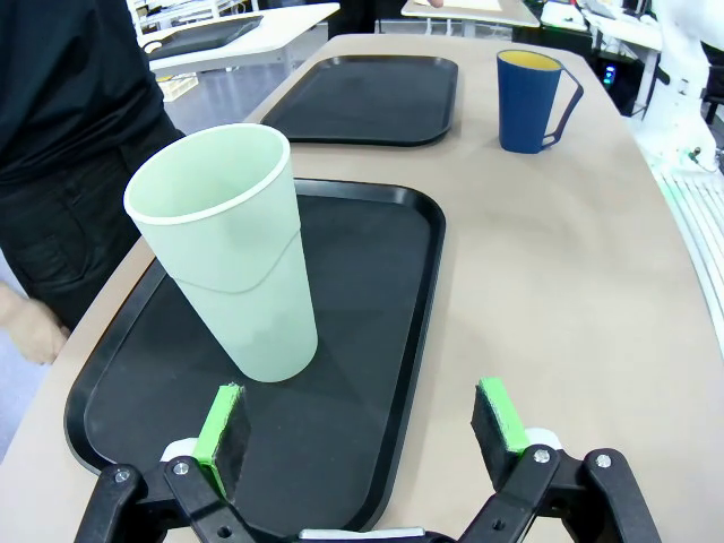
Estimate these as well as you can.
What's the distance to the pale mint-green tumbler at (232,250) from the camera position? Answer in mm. 176 mm
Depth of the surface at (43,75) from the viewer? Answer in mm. 293 mm
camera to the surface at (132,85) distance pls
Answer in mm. 415 mm
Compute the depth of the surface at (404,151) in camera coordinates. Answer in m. 0.484 m
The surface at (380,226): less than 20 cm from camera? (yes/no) no
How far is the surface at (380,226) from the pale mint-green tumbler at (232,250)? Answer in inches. 8.9 in
